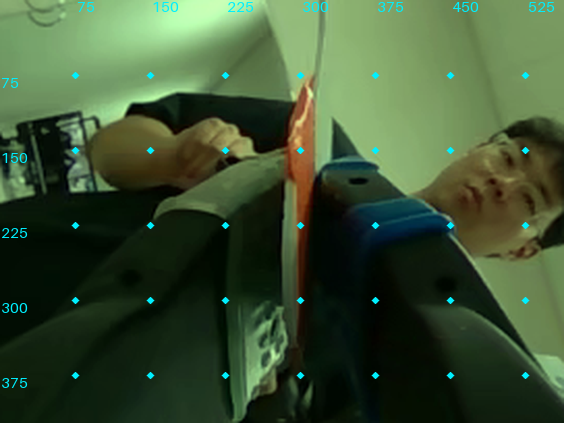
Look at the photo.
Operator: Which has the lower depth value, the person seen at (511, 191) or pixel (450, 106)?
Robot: person seen at (511, 191)
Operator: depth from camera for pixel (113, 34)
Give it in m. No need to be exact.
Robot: 2.7
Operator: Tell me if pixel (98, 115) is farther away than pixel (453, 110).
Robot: Yes
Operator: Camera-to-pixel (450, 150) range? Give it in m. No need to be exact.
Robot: 2.7
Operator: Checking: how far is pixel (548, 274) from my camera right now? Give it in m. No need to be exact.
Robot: 2.7
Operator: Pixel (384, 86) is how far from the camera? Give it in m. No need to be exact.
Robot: 2.7
